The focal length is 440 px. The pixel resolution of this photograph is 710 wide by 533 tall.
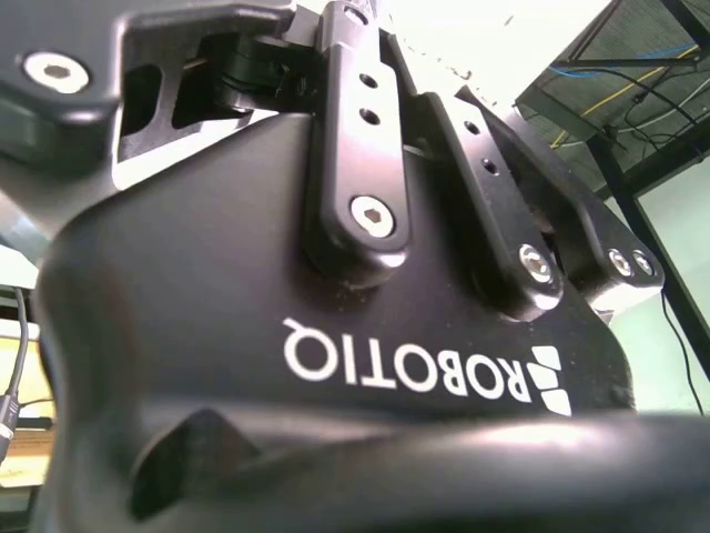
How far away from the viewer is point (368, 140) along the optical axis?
8.9 centimetres

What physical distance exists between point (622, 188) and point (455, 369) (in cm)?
154.0

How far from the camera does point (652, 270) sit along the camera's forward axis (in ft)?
0.377

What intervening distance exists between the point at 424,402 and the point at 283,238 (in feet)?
0.113

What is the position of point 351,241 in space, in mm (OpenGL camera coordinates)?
(0, 4, -69)

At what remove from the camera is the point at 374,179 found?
0.081 m

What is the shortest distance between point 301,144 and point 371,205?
24 millimetres

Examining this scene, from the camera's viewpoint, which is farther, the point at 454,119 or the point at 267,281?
the point at 454,119

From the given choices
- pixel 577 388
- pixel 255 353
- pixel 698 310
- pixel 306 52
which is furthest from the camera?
pixel 698 310

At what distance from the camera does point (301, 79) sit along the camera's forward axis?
0.124 m

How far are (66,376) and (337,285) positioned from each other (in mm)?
40

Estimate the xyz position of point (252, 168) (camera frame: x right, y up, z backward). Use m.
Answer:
(-0.018, 0.018, -0.080)

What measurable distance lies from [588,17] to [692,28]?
1.107 m

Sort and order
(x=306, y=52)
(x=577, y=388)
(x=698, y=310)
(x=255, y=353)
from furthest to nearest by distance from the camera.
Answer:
1. (x=698, y=310)
2. (x=306, y=52)
3. (x=577, y=388)
4. (x=255, y=353)

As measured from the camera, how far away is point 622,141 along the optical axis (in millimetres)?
1377

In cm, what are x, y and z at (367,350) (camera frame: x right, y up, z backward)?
(0.2, -1.3, -6.8)

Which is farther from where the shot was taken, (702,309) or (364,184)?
(702,309)

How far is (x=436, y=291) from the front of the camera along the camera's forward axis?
8.1 cm

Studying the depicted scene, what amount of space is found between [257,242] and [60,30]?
1.84 inches

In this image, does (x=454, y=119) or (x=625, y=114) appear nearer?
(x=454, y=119)

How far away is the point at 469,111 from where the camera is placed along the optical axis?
0.391ft

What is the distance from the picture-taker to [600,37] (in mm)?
1101

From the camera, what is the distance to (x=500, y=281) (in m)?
0.084
